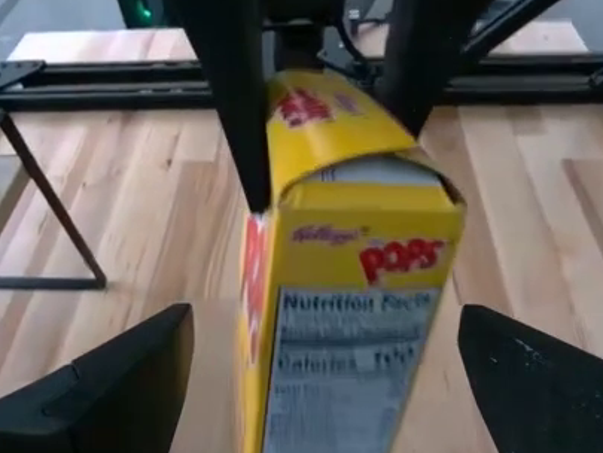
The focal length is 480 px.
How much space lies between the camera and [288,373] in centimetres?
11.4

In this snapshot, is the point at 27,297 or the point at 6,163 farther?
the point at 27,297

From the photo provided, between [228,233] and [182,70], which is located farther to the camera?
[182,70]

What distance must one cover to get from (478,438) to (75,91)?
55.6 centimetres

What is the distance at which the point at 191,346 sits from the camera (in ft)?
0.34

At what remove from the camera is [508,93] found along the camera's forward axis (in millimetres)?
549

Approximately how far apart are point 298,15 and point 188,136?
0.17 metres

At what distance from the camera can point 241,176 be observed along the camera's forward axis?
13.6cm

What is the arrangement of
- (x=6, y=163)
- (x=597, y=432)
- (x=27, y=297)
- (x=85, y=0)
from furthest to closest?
(x=85, y=0) > (x=27, y=297) > (x=6, y=163) > (x=597, y=432)

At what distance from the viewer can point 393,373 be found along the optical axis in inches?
4.70

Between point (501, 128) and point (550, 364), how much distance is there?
50.2 centimetres

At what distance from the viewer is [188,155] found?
0.52 metres

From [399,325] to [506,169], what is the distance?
42.8cm

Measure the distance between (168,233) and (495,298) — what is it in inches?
11.44

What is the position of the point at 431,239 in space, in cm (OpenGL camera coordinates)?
(2.7, -0.3, -10.0)

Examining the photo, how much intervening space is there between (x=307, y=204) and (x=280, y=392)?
0.168 feet

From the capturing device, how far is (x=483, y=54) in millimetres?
513

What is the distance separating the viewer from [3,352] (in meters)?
0.37

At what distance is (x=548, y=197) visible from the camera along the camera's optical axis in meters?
0.46

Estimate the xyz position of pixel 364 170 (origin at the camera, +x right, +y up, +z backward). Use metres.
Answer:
(0.012, 0.011, -0.097)

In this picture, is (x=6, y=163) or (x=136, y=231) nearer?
(x=6, y=163)

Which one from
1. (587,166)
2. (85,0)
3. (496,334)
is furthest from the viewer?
(85,0)

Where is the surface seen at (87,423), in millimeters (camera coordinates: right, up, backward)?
(-27, -25, -60)
